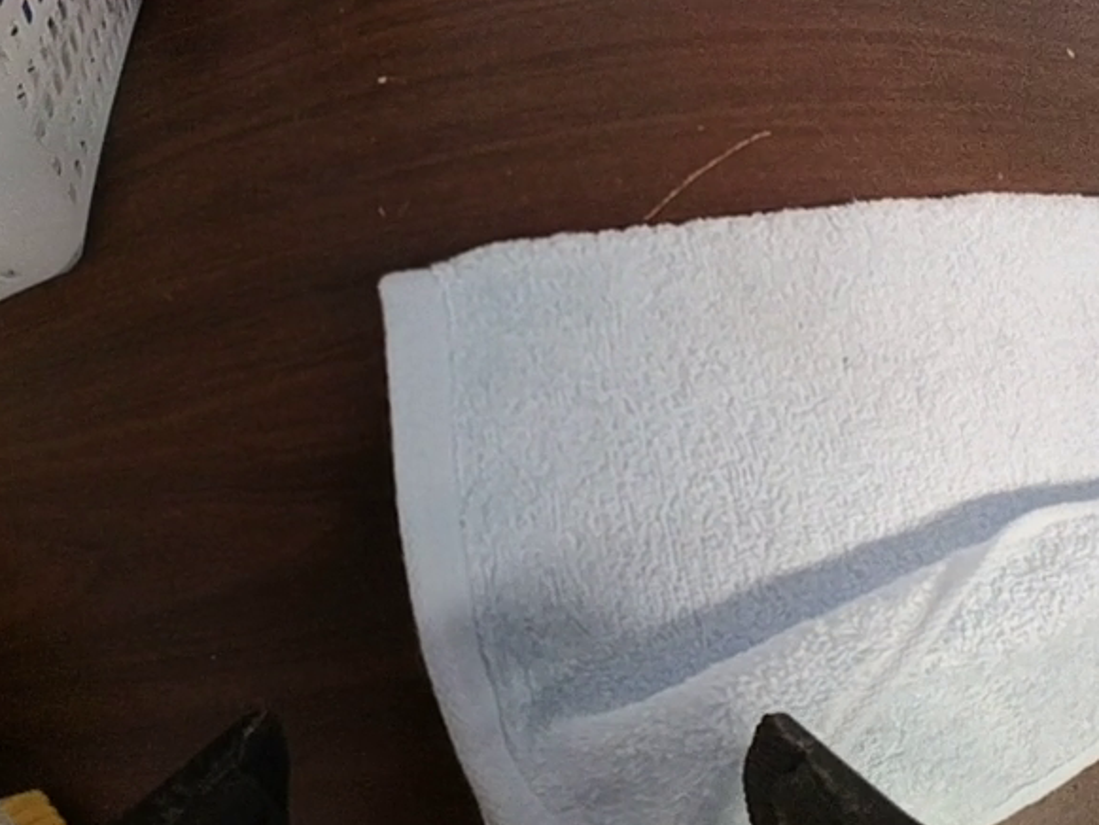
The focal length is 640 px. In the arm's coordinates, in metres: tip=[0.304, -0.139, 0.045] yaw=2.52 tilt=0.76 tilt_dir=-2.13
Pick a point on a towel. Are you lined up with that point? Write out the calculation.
Towel: pixel (734, 472)
Spot straight below the gripper: (525, 731)
Error right in the picture ≈ 0.045 m
Error up in the picture ≈ 0.053 m
Picture right, in the arm's axes = (cos(yaw), sin(yaw)) = (cos(2.52), sin(2.52)) = (-0.813, 0.582)
Picture up, in the arm's axes = (-sin(yaw), cos(yaw)) = (-0.582, -0.813)
Move = error right * picture right + error up * picture up = 0.045 * (-0.813, 0.582) + 0.053 * (-0.582, -0.813) = (-0.067, -0.017) m
Goal = tip + move = (0.304, -0.139) + (-0.067, -0.017) = (0.237, -0.156) m
Distance to move = sqrt((-0.067)^2 + (-0.017)^2) = 0.069 m
Lined up (within 0.02 m)? 0.069 >= 0.02, so no
